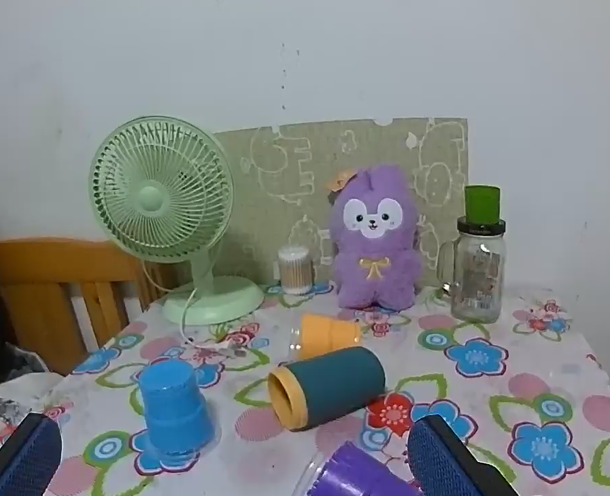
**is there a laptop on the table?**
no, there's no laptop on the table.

**So how far away from us is the point at (359, 352) in this picture? Use metres.**
0.420 m

**how far between the orange cup at (327, 335) and the blue cup at (174, 408)
Use metres.**
0.192 m

**Say how far the point at (92, 34) is from the point at (200, 220). Use metres.**
0.502 m

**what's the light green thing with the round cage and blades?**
a fan

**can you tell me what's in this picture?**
a table with a flowery cloth holds a green fan, a purple plush toy, a glass jar with a handle, a container of cotton swabs and several colourful cups, with a wooden chair off to the side.

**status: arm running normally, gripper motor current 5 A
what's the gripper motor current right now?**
the gripper motor current is 5 A.

**From this vantage point, how far off is the point at (287, 7)? Use metres.**
0.627 m

